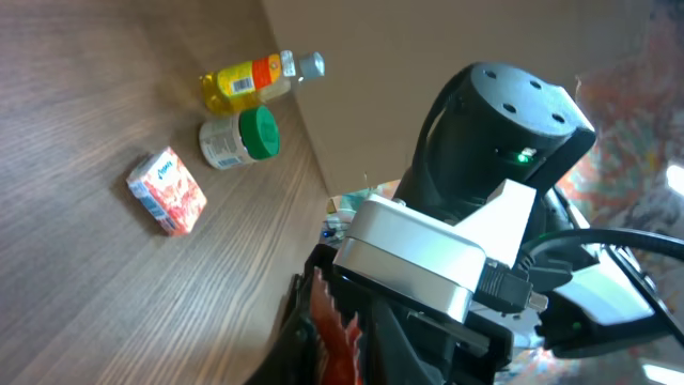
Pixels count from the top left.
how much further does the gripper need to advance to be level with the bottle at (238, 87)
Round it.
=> Roughly 0.40 metres ahead of the tips.
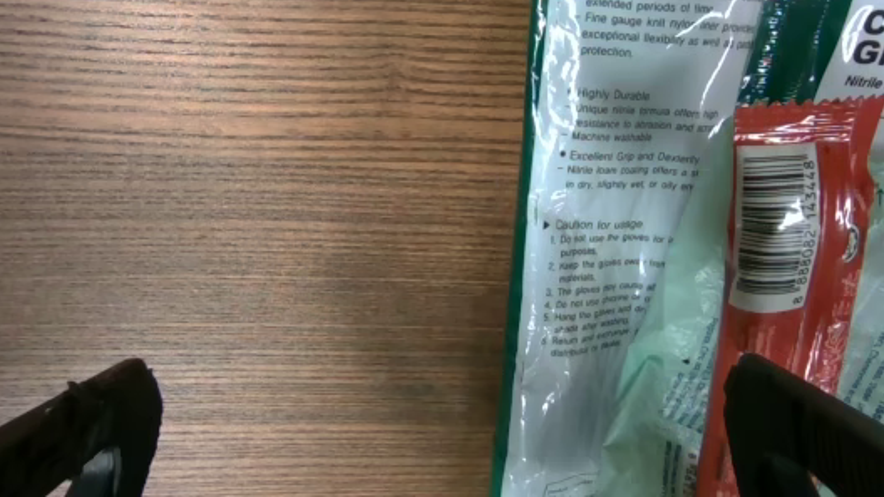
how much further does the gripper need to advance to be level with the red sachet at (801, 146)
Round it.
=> Roughly 0.02 metres ahead of the tips.
